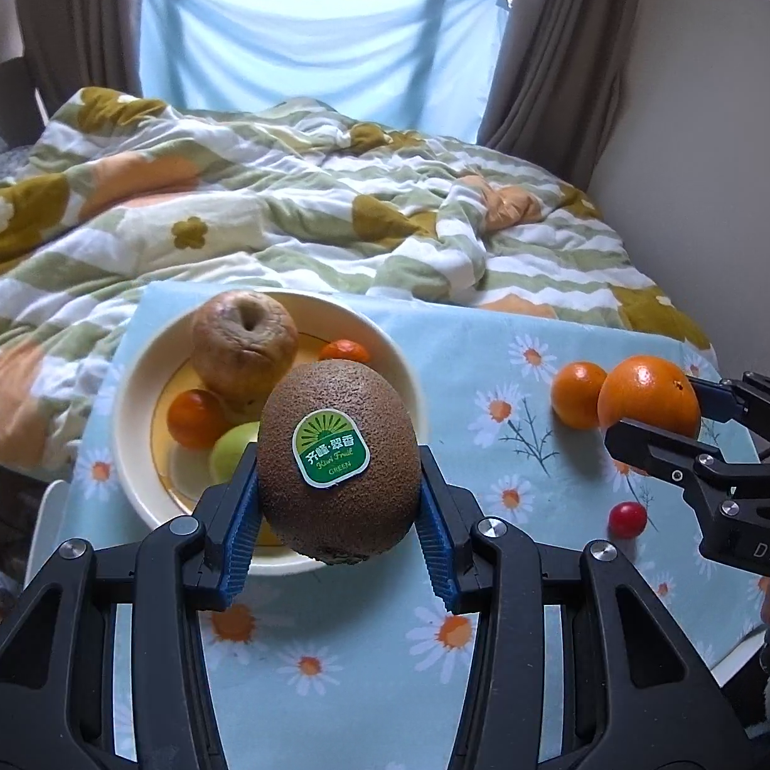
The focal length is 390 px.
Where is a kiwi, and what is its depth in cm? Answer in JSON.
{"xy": [354, 519], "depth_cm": 9.0}
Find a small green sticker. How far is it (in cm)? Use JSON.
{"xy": [329, 448], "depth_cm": 9.5}
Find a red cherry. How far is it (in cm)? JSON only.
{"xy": [629, 519], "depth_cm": 21.0}
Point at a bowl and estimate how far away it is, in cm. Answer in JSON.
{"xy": [162, 476], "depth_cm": 21.9}
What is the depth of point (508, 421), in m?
0.281
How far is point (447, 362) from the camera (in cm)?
31.0
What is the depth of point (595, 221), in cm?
87.5
